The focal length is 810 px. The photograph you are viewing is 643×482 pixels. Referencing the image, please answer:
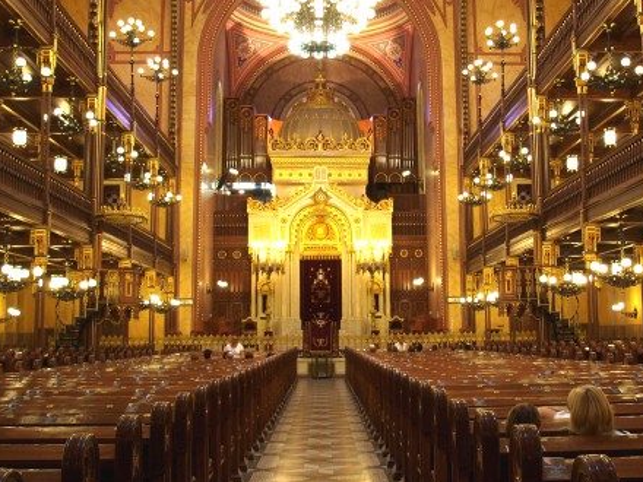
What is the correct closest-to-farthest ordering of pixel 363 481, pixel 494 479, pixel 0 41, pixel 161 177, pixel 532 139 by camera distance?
pixel 494 479
pixel 363 481
pixel 0 41
pixel 532 139
pixel 161 177

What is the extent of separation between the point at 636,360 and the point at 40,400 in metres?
12.2

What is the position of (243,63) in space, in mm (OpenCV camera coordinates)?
(-4492, -10268, 47497)

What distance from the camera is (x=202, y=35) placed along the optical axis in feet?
122

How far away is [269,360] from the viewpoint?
53.1 feet

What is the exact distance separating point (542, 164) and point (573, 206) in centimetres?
357

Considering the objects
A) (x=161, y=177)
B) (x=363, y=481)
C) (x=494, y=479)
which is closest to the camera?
(x=494, y=479)

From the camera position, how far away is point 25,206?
19.3m

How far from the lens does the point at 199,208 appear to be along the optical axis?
122ft

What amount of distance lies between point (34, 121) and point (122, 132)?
127 inches

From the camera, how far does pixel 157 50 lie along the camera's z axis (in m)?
36.3

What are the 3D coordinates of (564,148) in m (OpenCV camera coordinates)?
(9.63, -3.68, 31.61)

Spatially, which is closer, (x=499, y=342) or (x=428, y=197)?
(x=499, y=342)

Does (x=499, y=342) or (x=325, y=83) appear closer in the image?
(x=499, y=342)

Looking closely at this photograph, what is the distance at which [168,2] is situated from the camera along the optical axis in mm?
36535

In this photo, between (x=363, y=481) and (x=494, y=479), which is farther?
(x=363, y=481)

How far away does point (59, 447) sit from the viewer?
168 inches

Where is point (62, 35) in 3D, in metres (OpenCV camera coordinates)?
(-6.54, -5.20, 21.13)

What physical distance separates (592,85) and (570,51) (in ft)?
12.1

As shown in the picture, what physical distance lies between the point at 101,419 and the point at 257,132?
4137cm

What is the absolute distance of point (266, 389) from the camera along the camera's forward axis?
14.0 m

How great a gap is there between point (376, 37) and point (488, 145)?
55.0ft

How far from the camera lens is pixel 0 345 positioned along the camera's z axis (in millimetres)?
31954
